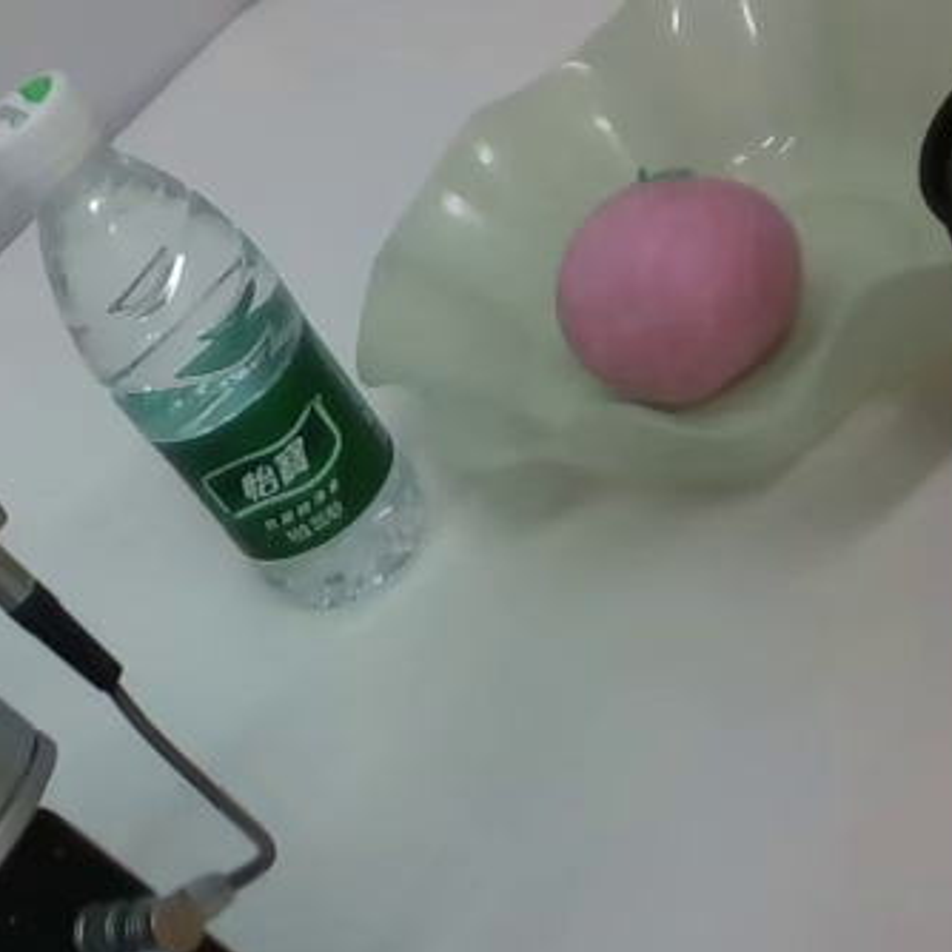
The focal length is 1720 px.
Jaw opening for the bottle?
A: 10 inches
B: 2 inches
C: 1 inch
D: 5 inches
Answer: B
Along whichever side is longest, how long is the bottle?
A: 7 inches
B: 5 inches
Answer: A
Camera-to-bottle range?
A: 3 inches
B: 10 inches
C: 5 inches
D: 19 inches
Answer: D
